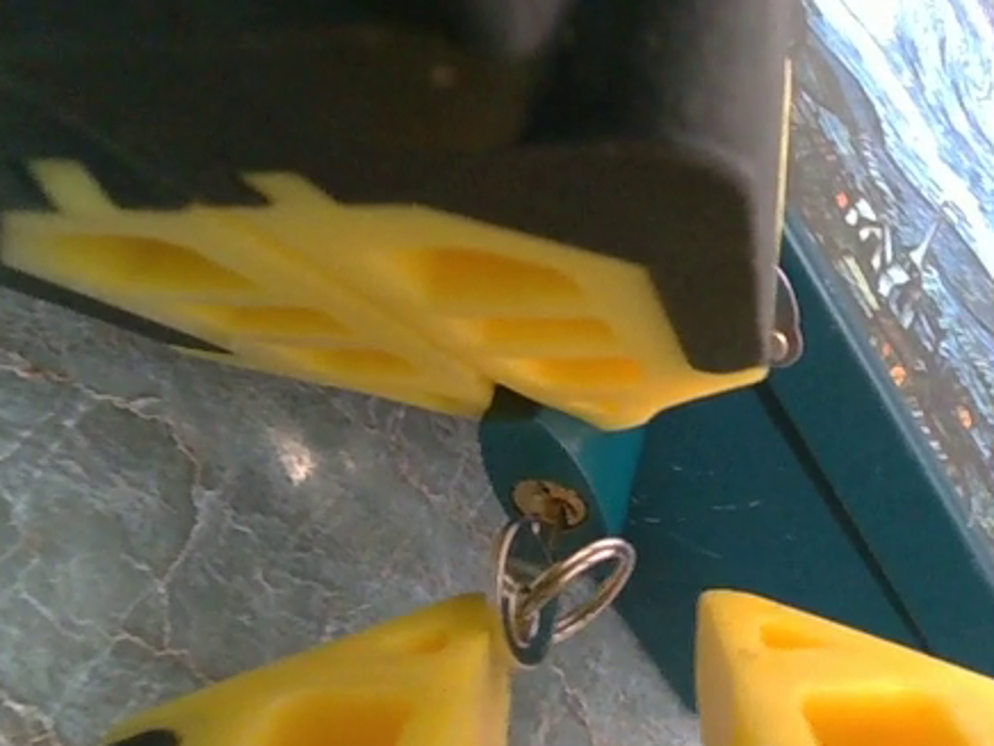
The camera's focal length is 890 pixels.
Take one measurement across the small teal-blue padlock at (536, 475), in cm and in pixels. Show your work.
Physical size ≈ 1.5 cm
Opposite edges: (485, 462), (631, 499)
Size in pixels = √((631 − 485)² + (499 − 462)²) = 151 px
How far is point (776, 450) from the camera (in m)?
0.127
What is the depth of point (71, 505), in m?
0.113
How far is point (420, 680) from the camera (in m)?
0.072
